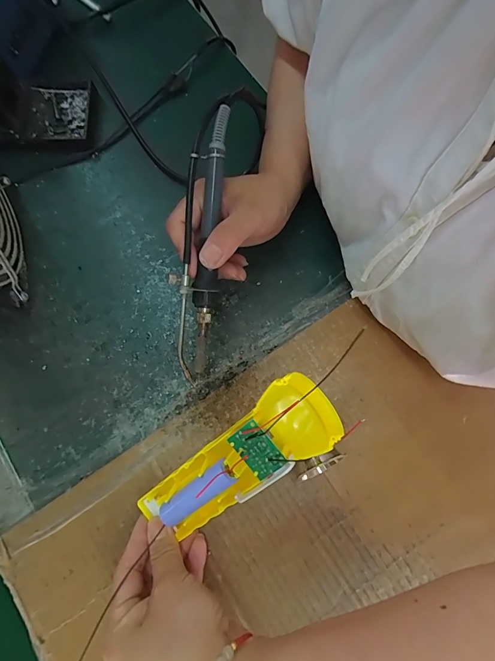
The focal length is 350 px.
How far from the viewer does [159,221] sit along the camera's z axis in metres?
0.333

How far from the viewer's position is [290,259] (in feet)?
1.072

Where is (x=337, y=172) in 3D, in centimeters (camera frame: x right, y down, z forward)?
(6.4, -11.3, 24.7)

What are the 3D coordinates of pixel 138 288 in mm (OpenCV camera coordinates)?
(-101, -38, 319)

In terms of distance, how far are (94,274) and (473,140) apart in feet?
0.972

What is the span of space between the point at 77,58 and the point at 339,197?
273mm

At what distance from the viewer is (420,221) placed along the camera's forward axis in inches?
8.02

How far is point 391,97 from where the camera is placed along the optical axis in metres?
0.197

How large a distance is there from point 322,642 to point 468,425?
0.197m

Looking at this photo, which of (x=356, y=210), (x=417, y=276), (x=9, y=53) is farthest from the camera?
(x=9, y=53)

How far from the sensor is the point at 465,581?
0.556 ft

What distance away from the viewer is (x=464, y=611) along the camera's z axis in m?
0.158

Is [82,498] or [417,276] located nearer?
[417,276]

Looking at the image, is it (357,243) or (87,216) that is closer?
(357,243)

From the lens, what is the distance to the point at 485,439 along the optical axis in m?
0.279

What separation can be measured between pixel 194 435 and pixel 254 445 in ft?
0.267

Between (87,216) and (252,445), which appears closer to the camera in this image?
(252,445)

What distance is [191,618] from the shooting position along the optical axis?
19.0cm

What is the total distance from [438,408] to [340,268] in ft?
0.481

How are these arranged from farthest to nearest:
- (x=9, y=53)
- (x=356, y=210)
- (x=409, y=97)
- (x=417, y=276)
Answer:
1. (x=9, y=53)
2. (x=356, y=210)
3. (x=417, y=276)
4. (x=409, y=97)

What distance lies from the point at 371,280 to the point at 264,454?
15.0cm

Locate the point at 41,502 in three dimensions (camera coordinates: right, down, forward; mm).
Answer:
(-161, 135, 270)

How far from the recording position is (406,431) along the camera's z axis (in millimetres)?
280
